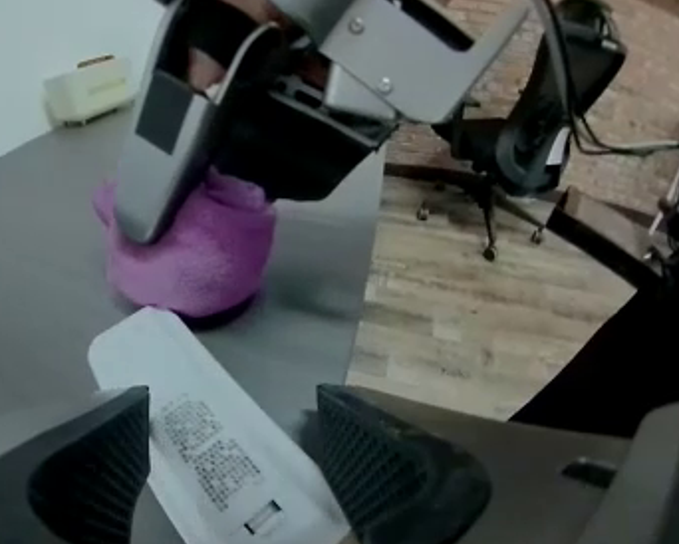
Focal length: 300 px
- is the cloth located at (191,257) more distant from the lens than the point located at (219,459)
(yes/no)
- yes
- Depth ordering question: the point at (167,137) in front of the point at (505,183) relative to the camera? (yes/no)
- yes
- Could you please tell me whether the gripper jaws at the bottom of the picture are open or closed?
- The gripper jaws are apart, in an open position.
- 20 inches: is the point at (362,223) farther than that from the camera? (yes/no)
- no
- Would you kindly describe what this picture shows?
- A robot arm presses into a bunched purple cloth on a grey table, while a white object with printed markings lies between two black gripper jaws in the foreground and an office chair stands on a wood-look floor behind.
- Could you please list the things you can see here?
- I can see a purple cloth, a white object with printed markings, a cream-coloured block-like object, a grey table, robot gripper parts, cables and a black office chair.
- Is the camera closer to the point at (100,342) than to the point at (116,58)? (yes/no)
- yes
